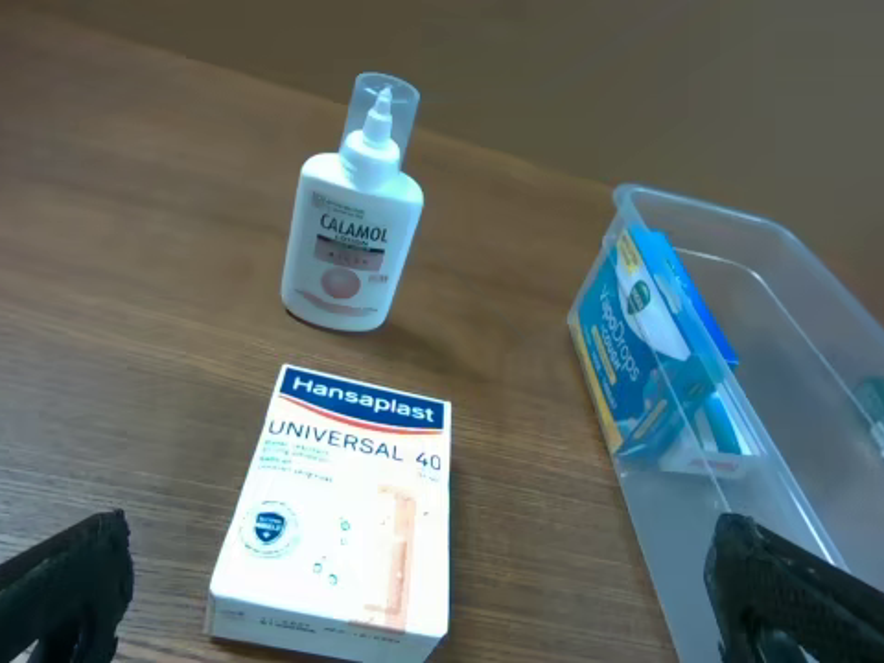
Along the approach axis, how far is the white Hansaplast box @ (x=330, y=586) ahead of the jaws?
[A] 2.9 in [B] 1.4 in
[A]
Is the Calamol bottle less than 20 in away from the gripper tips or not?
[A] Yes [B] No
[A]
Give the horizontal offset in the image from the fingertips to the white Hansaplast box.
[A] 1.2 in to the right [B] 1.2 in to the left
[B]
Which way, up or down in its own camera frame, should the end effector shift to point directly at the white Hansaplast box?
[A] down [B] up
[A]
